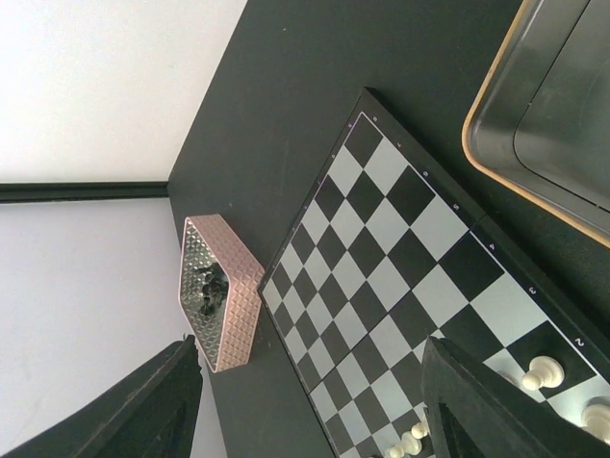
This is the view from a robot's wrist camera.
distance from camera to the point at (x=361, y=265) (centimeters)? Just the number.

31.1

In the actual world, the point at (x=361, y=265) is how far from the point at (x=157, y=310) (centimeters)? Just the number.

58.1

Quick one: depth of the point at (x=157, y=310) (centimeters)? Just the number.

75.8

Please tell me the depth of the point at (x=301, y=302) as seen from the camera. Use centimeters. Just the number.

38.8

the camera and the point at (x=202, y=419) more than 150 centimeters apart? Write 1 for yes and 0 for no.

0

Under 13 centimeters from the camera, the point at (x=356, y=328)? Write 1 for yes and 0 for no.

0

